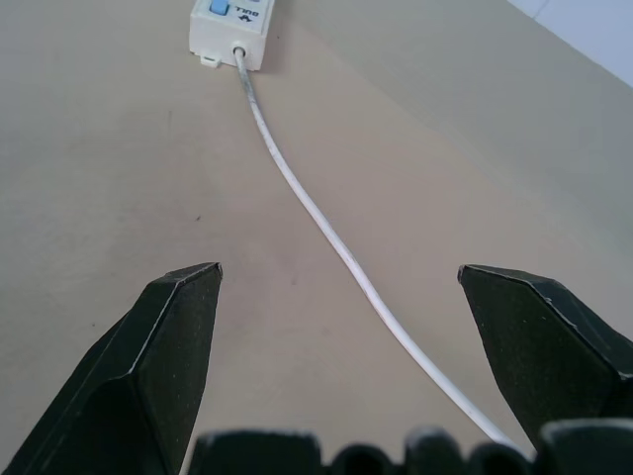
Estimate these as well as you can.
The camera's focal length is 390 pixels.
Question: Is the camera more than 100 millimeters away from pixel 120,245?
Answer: Yep

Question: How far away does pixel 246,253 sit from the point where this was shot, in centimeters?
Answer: Its depth is about 24.2 centimeters.

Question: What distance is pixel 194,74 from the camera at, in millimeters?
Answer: Roughly 305 millimeters from the viewpoint.

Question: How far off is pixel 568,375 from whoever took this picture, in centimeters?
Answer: Somewhere near 6.6 centimeters.

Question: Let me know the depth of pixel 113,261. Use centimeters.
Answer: The depth is 21.1 centimeters.

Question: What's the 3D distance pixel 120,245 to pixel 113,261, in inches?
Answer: ~0.4 inches

